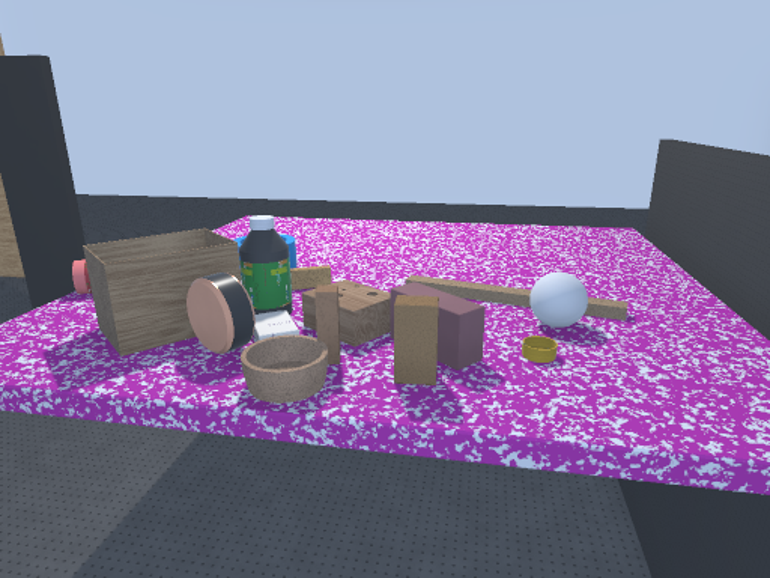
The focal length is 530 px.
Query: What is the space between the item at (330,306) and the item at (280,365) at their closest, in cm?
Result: 0.5
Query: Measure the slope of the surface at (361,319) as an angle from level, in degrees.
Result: 90
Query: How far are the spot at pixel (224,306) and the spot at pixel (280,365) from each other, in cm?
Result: 8.2
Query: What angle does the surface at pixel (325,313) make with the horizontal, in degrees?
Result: 90
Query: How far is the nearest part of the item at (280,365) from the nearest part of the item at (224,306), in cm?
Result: 3.3
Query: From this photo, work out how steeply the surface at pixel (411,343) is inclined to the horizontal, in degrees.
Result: 90
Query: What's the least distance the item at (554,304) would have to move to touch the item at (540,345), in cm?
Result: 4.5
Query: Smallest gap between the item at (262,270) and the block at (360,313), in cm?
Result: 4.1
